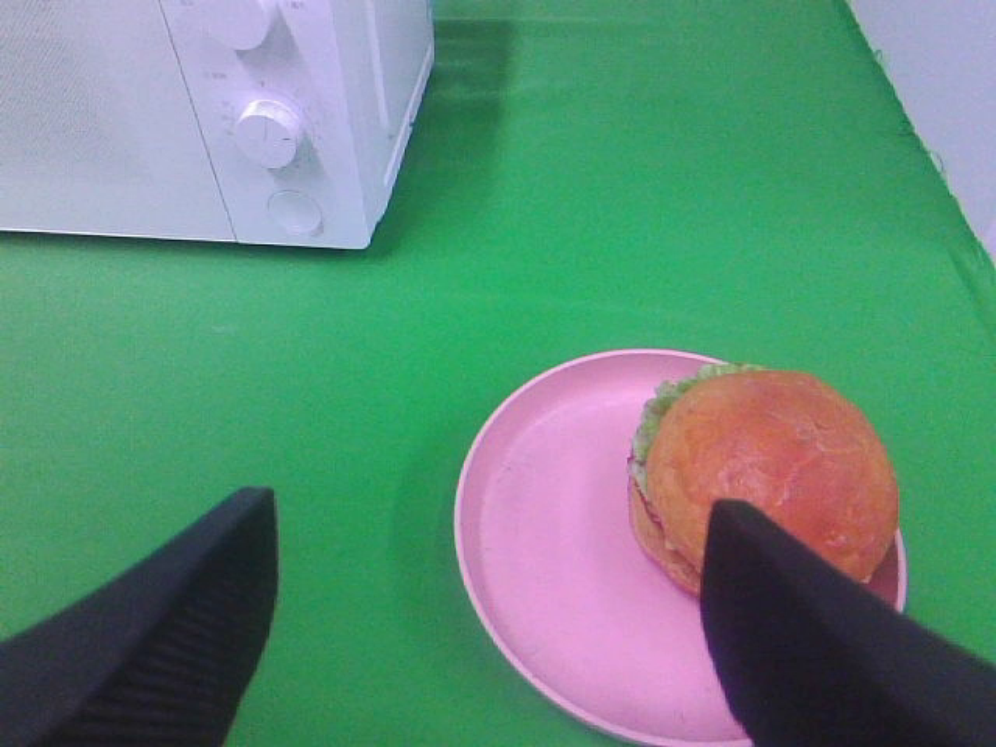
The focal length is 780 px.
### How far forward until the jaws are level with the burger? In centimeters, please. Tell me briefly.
Approx. 16.6cm.

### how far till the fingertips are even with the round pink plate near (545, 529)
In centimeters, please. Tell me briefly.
Around 23.0cm forward.

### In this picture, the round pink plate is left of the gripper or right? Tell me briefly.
Right, I think.

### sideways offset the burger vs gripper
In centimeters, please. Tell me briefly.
Just about 10.8cm to the right.

